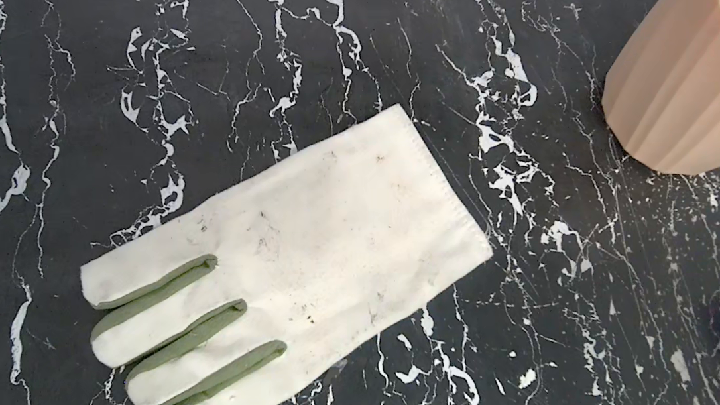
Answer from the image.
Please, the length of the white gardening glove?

Around 9.7 in.

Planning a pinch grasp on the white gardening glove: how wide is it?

Around 5.2 in.

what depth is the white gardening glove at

Around 11.7 in.

